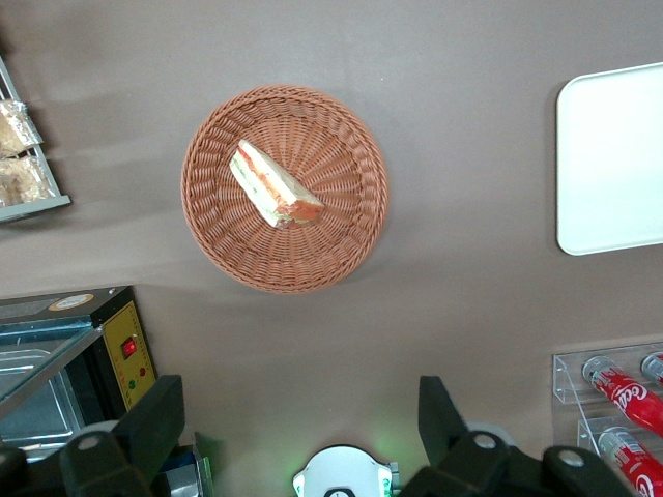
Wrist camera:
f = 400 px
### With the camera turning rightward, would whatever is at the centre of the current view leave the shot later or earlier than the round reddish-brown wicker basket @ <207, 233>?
later

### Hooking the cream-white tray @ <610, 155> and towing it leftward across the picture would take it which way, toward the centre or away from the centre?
toward the centre

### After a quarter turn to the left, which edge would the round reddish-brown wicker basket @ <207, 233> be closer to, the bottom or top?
bottom

